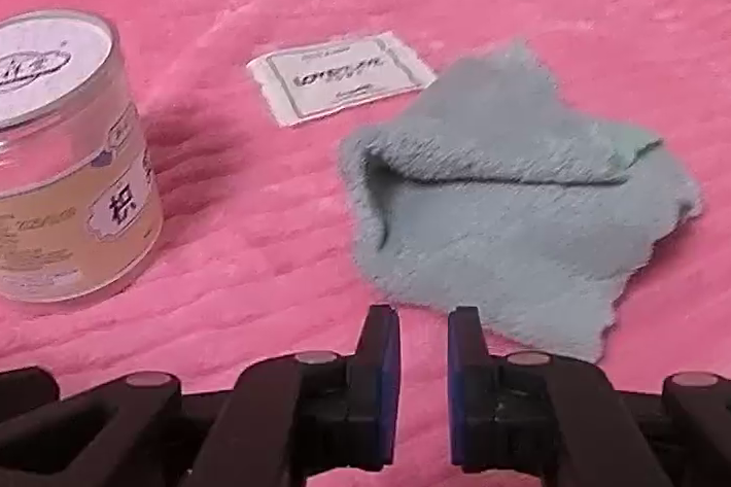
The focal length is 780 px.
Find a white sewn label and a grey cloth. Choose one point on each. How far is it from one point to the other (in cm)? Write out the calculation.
White sewn label: at (331, 77), depth ≈ 34.6 cm
Grey cloth: at (508, 203), depth ≈ 23.0 cm
Difference across the image ≈ 8.8 cm
Depth difference = 34.6 − 23.0 = 11.6 cm
Total distance = √(difference across the image² + depth difference²) = √(8.8² + 11.6²) = 14.6 cm
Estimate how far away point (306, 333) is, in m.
0.222
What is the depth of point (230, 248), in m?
0.252
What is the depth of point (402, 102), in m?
0.328
